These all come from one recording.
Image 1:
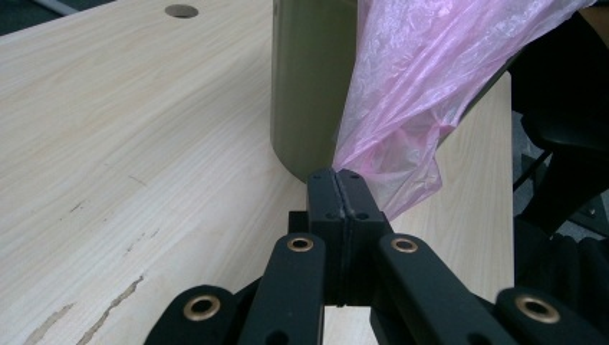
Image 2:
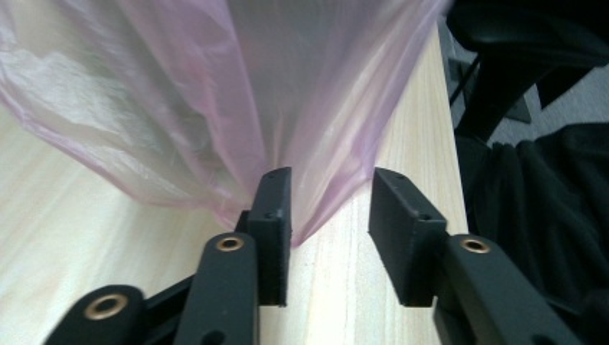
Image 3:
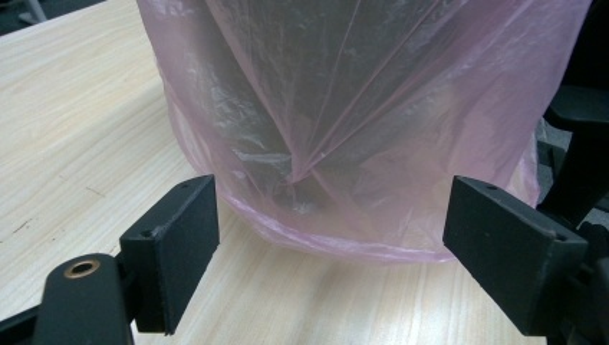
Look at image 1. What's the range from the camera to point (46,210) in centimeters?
23.4cm

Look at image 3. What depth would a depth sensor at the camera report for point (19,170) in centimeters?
24.1cm

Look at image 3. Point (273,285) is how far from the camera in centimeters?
20.2cm

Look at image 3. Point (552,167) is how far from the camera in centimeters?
134.3cm

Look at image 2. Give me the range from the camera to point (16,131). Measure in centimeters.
20.3cm

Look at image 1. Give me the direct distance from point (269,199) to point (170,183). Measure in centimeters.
8.7cm

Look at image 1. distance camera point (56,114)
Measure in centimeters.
29.8cm

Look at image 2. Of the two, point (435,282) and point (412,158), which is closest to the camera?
Point (435,282)

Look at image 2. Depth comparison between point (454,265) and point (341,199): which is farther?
Point (341,199)

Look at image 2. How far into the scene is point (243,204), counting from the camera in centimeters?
18.6cm

